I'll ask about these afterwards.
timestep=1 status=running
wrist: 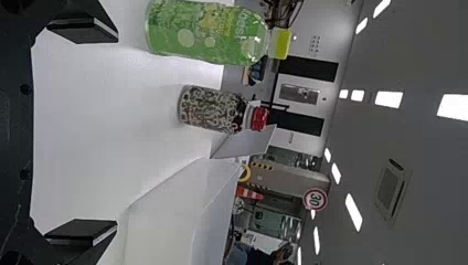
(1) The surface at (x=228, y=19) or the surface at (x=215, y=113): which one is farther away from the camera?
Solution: The surface at (x=215, y=113)
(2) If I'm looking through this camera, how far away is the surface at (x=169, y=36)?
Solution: 25 cm
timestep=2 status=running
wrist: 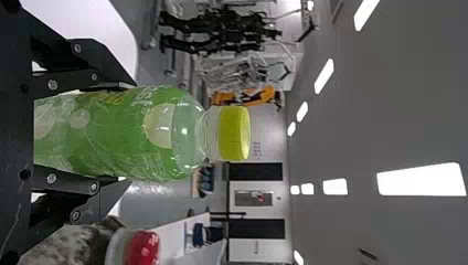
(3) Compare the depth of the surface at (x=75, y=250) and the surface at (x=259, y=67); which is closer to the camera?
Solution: The surface at (x=75, y=250)
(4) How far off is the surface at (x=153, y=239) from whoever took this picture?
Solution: 21 cm
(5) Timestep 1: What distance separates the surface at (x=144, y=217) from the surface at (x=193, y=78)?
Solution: 23 cm
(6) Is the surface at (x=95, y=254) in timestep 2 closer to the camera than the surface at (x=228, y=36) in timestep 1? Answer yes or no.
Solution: Yes
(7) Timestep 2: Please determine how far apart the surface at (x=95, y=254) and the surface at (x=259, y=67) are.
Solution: 367 cm
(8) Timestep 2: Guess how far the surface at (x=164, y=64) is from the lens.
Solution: 294 cm
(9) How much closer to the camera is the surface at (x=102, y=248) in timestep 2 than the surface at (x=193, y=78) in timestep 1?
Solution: 22 cm
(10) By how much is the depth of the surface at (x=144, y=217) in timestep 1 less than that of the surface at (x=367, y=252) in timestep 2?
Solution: 294 cm
